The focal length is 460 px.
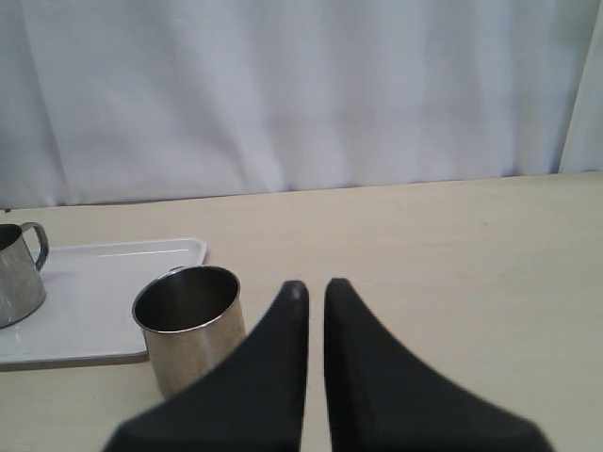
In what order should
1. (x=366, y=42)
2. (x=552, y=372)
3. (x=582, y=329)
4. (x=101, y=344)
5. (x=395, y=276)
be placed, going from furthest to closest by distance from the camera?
(x=366, y=42), (x=395, y=276), (x=101, y=344), (x=582, y=329), (x=552, y=372)

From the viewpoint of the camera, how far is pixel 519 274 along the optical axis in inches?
18.94

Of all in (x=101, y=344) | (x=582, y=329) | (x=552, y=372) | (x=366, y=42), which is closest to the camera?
(x=552, y=372)

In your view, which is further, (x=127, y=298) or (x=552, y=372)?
(x=127, y=298)

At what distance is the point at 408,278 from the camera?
49.1 cm

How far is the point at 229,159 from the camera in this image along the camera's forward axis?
0.704m

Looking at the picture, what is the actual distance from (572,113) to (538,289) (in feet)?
1.071

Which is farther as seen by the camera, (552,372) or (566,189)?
(566,189)

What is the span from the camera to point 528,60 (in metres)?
0.625

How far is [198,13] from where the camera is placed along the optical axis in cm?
61.0

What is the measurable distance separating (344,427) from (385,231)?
0.519 meters

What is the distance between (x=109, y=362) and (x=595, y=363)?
0.406m

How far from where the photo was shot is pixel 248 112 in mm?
669

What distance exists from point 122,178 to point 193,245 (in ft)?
0.743

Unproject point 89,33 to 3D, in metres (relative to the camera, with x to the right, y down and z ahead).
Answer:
(-0.282, -0.234, 0.628)

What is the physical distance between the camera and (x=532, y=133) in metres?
0.672

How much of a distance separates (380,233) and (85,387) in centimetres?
35.8

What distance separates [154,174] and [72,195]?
0.145 m

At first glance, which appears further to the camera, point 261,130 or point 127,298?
point 261,130

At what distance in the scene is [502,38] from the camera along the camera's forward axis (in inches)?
24.08

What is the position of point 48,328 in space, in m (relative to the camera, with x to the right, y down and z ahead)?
(-0.253, 0.120, 0.470)

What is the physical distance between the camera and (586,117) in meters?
0.656

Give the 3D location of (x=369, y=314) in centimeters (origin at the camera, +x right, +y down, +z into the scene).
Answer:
(1.4, 2.2, 9.7)
